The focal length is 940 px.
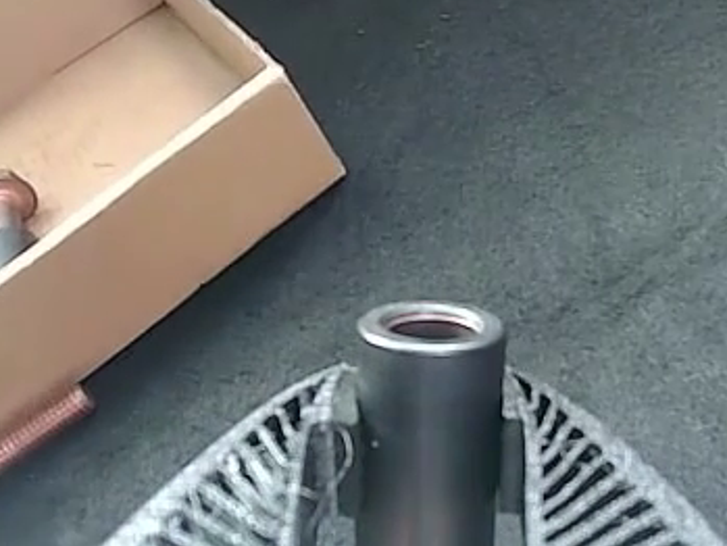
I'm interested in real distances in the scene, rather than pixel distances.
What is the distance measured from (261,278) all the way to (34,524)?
0.087m

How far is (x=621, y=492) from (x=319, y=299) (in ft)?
0.554

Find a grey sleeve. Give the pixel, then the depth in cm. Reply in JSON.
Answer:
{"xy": [425, 457], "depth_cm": 12.0}

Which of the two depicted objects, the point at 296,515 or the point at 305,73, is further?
the point at 305,73

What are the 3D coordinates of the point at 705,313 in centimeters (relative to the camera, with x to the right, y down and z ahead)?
(8.0, 1.0, 21.5)

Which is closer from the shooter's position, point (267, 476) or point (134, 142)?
point (267, 476)

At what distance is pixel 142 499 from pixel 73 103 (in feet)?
0.545

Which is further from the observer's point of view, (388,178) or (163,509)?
(388,178)

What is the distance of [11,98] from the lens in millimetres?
369

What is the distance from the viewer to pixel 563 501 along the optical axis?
10.3 cm

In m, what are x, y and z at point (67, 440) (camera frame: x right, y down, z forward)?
(-0.081, 0.046, 0.274)

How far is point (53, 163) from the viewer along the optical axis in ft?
1.114

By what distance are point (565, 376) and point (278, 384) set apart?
0.078 m

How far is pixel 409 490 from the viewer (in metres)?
0.122

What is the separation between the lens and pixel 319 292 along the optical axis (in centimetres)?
26.7

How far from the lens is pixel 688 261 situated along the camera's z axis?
0.225 metres

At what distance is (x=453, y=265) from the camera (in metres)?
0.254

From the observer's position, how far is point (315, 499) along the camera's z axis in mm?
110
